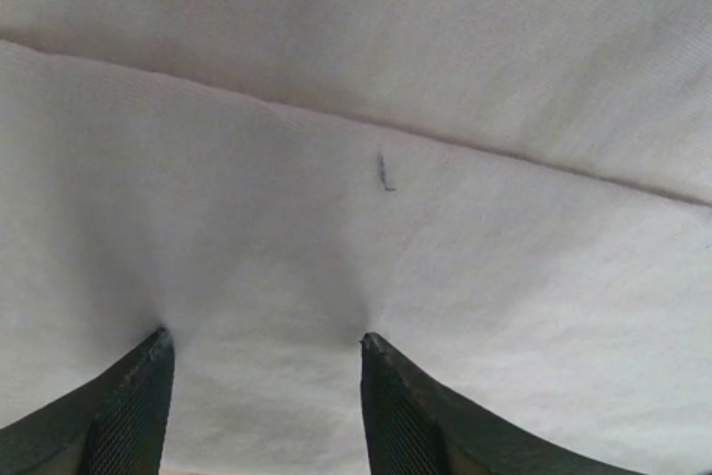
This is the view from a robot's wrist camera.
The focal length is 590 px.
Prompt: how far away is the cloth at (260, 130) from the camera in this shot
Measure in mm. Number only.
Response: 117

